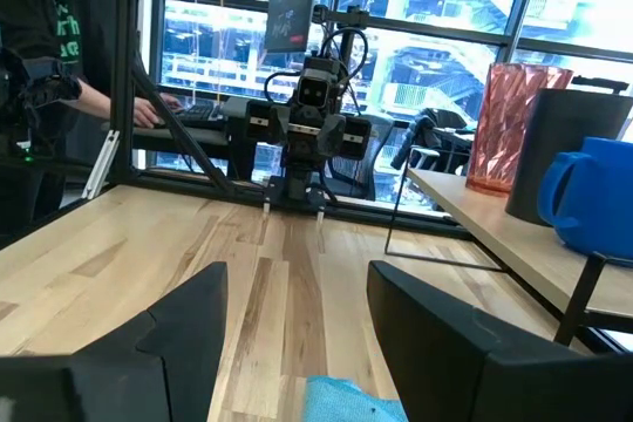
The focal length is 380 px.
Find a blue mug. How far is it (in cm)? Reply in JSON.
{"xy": [591, 220], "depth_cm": 29.7}
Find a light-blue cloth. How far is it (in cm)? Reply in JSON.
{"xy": [338, 403], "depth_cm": 30.0}
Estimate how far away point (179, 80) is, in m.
3.533
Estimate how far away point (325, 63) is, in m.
0.606
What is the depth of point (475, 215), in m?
0.388
